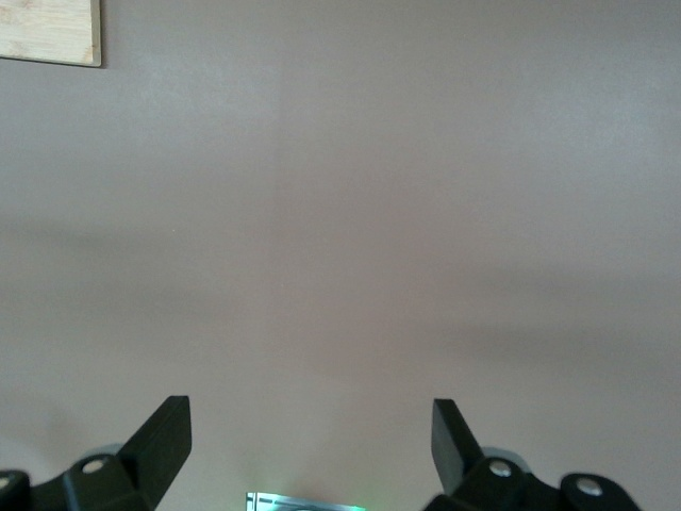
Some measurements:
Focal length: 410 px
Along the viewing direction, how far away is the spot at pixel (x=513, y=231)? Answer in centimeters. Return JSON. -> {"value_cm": 53.3}
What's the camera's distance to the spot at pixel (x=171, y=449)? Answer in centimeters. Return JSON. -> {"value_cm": 13.4}
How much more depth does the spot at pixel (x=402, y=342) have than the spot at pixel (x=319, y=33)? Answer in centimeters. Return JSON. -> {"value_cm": 8.5}
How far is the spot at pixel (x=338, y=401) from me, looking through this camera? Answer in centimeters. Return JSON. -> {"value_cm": 61.2}
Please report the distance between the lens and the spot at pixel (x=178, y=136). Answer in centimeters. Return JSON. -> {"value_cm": 53.9}
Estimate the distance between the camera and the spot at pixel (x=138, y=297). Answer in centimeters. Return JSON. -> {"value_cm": 59.7}
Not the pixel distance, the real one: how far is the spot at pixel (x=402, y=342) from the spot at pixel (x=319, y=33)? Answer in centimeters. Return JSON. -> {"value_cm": 41.5}
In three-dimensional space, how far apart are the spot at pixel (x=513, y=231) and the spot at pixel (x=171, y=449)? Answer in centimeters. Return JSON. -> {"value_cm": 49.6}
